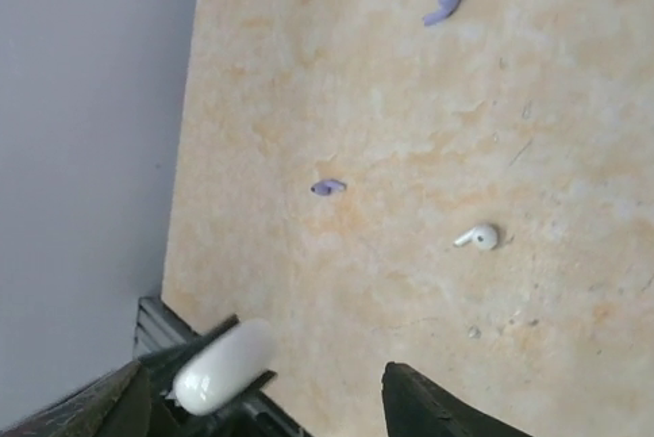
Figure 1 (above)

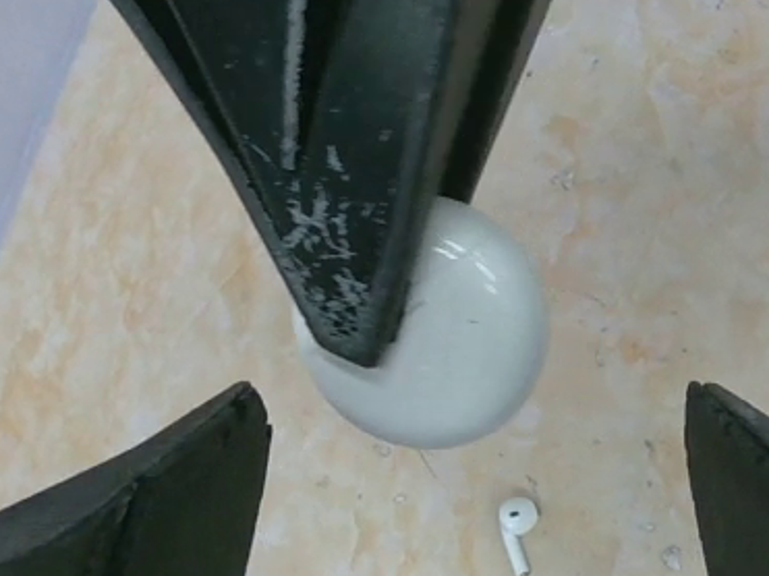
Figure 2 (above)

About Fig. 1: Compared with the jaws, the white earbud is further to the right in the image.
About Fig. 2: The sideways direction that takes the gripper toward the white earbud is right.
